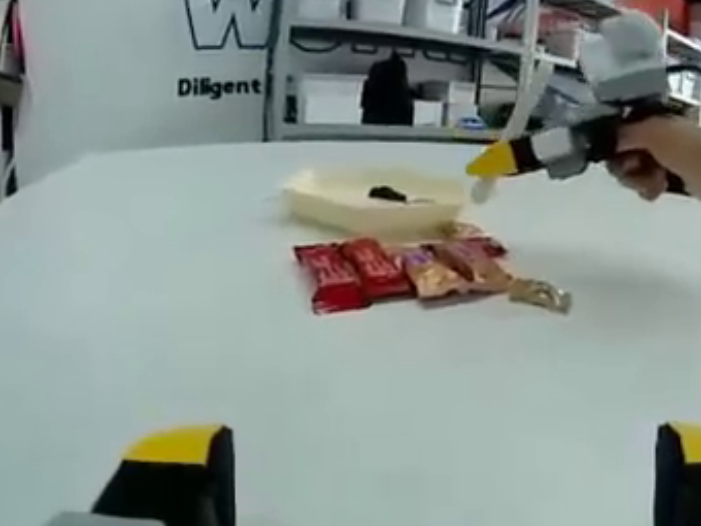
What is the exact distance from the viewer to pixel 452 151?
108.3cm

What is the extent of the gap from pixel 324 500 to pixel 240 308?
0.536ft

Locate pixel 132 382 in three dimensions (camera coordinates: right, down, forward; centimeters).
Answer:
(-11.8, 6.3, 20.4)

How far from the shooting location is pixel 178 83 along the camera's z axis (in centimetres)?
285.8

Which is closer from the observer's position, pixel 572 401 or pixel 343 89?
pixel 572 401

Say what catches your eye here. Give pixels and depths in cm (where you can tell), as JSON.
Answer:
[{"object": "tray", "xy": [341, 194]}, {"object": "packets", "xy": [392, 269], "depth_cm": 31.3}]

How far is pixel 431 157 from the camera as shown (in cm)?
97.2

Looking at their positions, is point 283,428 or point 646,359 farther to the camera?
point 646,359

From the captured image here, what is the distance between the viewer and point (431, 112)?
10.428 feet

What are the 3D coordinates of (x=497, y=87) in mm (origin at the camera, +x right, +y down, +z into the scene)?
(1303, -1613, 3580)

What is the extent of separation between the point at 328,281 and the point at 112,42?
3.23 m

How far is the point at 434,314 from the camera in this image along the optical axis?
0.916 ft

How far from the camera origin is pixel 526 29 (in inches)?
102.54

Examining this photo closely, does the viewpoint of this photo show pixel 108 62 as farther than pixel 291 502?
Yes

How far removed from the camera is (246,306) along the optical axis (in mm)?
287

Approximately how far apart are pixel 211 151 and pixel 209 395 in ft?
2.91

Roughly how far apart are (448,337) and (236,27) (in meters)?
3.28

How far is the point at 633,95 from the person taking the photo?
26.0 cm
